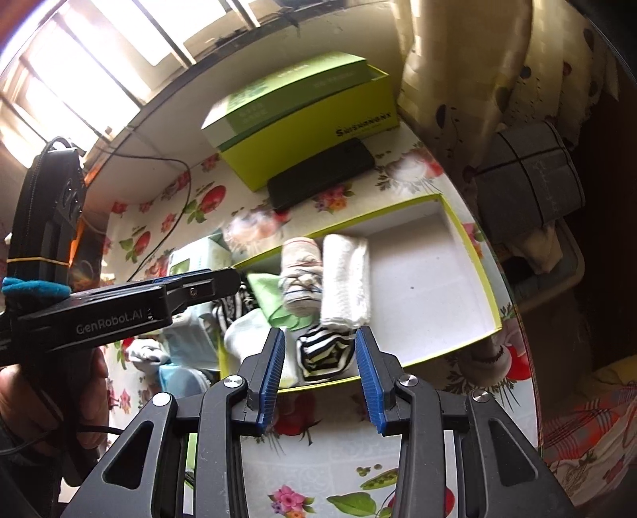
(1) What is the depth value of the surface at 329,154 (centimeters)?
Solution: 34.6 cm
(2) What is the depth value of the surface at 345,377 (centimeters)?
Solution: 21.6 cm
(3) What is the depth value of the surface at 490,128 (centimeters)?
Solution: 26.5 cm
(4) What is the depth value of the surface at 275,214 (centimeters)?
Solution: 35.0 cm
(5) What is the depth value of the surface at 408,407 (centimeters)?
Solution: 6.8 cm
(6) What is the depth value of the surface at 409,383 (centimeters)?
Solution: 7.6 cm
